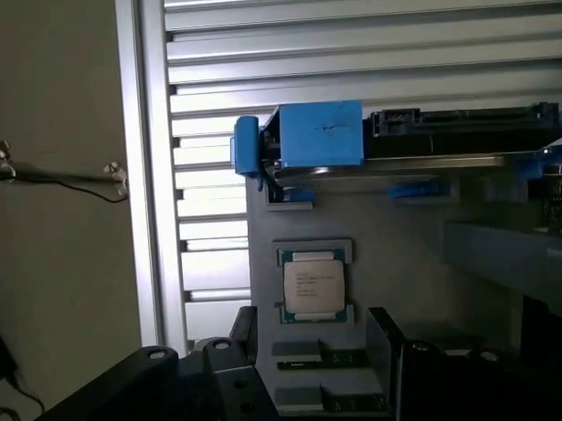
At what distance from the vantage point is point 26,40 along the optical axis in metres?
1.17

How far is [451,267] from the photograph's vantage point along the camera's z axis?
0.26 metres

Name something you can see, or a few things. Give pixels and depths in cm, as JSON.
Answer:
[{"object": "cpu", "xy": [311, 286], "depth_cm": 25.3}]

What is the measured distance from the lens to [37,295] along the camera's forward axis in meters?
1.18

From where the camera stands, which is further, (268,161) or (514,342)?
(514,342)

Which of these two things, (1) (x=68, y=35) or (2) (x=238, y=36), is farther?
(1) (x=68, y=35)

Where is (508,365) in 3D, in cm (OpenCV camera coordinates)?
(5.9, 4.0, 9.1)

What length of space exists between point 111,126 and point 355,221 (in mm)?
1098

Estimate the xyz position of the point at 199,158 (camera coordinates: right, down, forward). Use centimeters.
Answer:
(-6.2, -4.0, 27.5)

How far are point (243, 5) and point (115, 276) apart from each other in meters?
1.08

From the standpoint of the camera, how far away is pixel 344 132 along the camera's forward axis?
111 millimetres

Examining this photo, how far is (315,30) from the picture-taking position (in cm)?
26.8

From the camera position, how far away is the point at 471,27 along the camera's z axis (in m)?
0.26

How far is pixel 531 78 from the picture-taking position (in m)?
0.26

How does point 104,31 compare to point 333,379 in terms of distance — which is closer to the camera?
point 333,379

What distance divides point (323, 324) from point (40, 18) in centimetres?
139.6

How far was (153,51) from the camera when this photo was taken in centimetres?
27.4

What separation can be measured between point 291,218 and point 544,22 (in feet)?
0.77
